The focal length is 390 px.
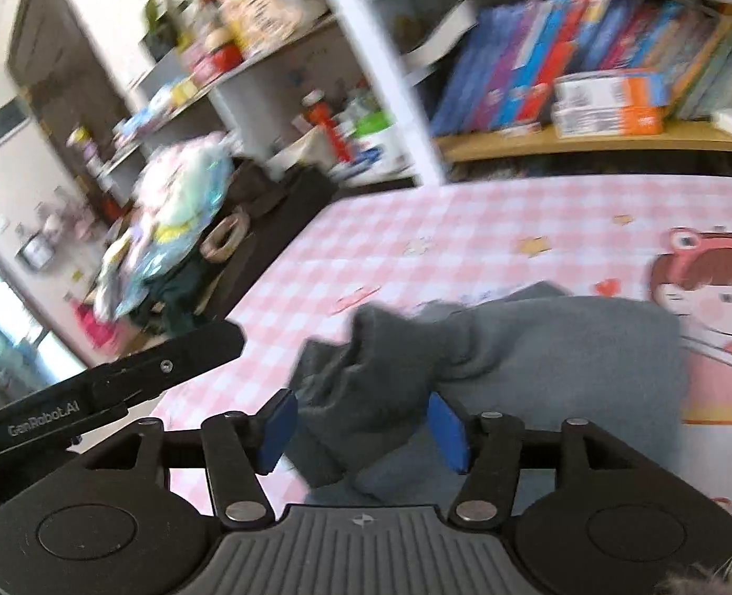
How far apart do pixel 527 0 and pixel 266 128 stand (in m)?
0.618

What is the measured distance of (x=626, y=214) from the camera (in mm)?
348

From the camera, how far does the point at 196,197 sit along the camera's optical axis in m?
0.600

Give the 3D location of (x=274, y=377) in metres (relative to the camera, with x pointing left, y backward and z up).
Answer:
(0.095, -0.395, -0.083)

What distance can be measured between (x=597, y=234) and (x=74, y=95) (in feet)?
6.787

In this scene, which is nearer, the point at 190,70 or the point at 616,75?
the point at 616,75

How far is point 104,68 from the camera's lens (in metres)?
1.087

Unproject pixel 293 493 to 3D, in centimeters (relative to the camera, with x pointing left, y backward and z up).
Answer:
(5.6, -27.4, -15.2)

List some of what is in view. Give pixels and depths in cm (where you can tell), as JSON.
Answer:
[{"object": "pink checked tablecloth", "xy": [426, 227], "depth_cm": 48.8}, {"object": "grey knitted garment", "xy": [558, 364]}]

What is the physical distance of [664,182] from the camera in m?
0.356

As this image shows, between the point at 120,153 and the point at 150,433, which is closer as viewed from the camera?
the point at 150,433

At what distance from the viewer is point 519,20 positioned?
0.402 meters

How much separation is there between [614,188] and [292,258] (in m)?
0.454

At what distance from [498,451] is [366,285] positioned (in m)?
0.379

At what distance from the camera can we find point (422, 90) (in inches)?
21.88

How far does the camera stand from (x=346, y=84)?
2.417ft

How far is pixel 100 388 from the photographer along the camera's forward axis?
0.107 meters

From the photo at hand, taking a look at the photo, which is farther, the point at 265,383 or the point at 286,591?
the point at 265,383
